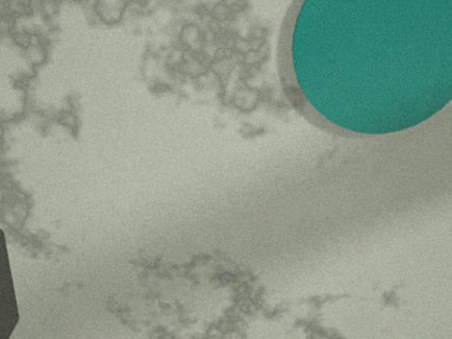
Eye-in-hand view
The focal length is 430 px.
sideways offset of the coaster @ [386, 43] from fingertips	Right by 8.4 centimetres
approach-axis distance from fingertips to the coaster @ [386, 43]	13.7 centimetres
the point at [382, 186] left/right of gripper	Right
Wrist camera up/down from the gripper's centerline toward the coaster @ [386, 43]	Up
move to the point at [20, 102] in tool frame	Left by 10.4 centimetres, up by 0.4 centimetres, forward by 14.7 centimetres
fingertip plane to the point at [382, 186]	14.0 centimetres
